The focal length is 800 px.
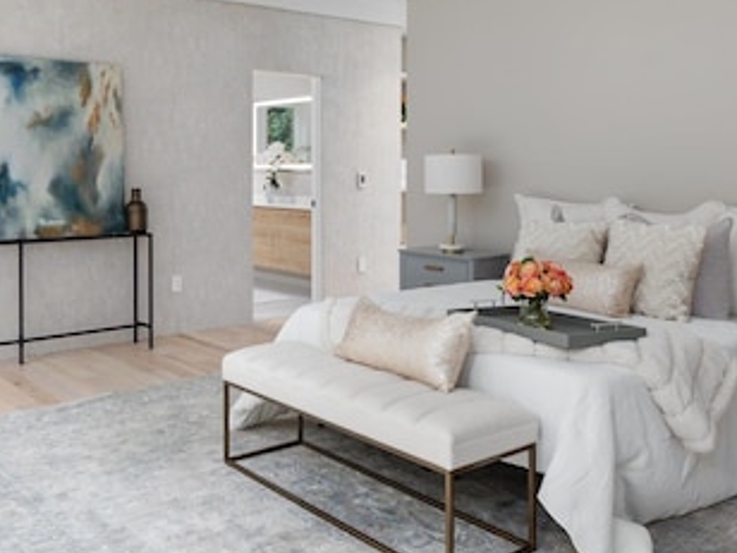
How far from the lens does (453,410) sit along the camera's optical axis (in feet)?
8.86

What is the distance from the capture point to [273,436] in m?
3.79

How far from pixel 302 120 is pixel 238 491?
6.24 metres

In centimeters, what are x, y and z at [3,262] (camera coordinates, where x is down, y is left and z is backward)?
(-8, 234, -484)

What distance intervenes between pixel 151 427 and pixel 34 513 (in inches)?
39.2

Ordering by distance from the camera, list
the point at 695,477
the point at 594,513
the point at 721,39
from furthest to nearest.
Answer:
the point at 721,39 → the point at 695,477 → the point at 594,513

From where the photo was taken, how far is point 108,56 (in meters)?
5.15

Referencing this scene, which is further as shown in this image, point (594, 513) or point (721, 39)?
point (721, 39)

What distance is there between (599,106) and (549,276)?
2.11m

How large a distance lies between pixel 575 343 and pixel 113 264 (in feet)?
11.3

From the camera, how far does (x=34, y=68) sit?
4.72 meters

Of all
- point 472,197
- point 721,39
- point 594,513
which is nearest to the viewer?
point 594,513

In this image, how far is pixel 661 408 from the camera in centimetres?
301

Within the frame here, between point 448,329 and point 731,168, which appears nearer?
point 448,329

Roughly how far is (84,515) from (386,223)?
4.87 metres

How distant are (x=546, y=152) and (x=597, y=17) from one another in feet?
2.81

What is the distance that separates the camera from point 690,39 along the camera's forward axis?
14.8 ft

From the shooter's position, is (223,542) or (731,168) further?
(731,168)

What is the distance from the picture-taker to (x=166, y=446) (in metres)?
3.60

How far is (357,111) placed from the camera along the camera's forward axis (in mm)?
7008

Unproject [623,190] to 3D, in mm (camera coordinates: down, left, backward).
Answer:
(-521, -1425, -4887)

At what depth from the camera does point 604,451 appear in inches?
107

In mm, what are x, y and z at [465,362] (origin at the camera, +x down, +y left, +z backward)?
(299, -331, -3088)
